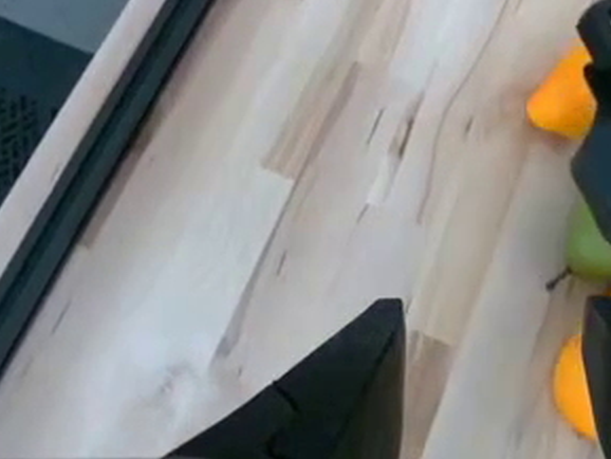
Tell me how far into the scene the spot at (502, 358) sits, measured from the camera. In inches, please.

16.0

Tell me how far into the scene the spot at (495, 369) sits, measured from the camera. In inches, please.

16.0

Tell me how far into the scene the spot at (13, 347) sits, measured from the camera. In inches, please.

15.7

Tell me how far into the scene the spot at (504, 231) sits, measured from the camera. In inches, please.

16.8

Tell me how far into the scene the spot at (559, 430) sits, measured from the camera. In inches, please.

15.7

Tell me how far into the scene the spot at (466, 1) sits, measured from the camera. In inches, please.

18.3

